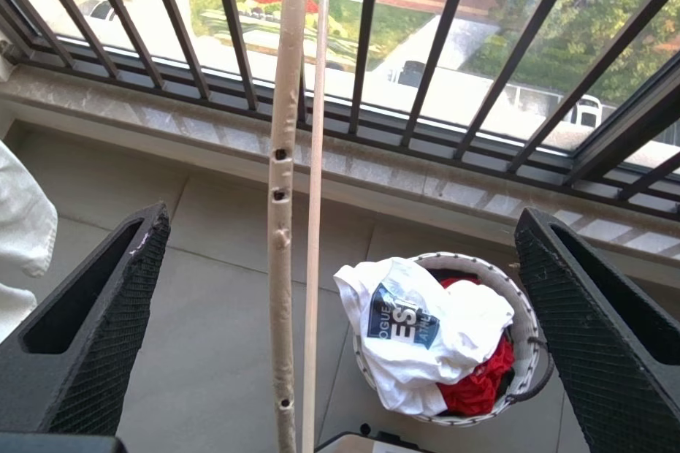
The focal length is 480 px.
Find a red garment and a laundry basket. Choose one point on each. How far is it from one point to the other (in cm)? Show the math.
Red garment: at (471, 394), depth ≈ 92.6 cm
Laundry basket: at (529, 344), depth ≈ 96.9 cm
Gap in the image plane ≈ 16.0 cm
Depth gap = 96.9 - 92.6 = 4.3 cm
Straight-line distance = √(gap in the image plane² + depth gap²) = √(16.0² + 4.3²) = 16.6 cm
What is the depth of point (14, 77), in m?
1.282
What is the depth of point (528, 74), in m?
0.832
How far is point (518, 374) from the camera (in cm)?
96.4
